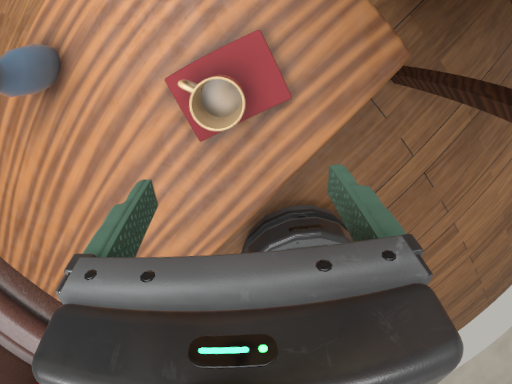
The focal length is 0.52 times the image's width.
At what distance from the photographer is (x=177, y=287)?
6.6 centimetres

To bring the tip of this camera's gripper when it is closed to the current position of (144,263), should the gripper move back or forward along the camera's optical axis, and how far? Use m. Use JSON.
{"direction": "back", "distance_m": 0.089}

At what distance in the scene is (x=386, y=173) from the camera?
3.776 ft

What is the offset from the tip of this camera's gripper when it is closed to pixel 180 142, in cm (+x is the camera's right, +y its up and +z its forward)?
(-16.3, 10.9, 42.0)

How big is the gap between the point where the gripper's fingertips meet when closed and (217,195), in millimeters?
498

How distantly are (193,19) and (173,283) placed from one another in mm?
553

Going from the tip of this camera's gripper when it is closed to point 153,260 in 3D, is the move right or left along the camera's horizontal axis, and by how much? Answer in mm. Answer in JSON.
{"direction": "left", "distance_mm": 22}

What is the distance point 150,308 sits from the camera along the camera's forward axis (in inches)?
2.41

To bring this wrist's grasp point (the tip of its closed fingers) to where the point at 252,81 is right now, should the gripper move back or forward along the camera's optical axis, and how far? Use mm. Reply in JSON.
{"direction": "forward", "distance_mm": 340}

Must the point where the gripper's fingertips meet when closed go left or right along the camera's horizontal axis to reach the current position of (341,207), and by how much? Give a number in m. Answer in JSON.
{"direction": "right", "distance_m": 0.056}

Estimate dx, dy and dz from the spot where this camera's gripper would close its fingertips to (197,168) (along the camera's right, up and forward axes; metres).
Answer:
(-0.129, 0.052, 0.453)

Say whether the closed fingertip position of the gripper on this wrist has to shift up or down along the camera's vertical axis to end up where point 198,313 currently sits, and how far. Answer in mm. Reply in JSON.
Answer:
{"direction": "down", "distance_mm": 33}

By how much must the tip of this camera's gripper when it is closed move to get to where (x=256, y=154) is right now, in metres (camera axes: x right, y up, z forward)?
(0.011, 0.083, 0.444)

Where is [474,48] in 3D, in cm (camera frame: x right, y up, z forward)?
(106.5, 70.0, 84.3)

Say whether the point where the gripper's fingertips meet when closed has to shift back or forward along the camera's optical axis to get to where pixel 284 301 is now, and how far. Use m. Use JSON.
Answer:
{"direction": "back", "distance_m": 0.102}

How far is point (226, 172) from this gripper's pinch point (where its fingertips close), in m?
0.467

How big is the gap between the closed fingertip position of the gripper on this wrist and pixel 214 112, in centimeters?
40.2

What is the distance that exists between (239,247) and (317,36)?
1.050m

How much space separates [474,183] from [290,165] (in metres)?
1.355

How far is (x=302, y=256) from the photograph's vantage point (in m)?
0.074
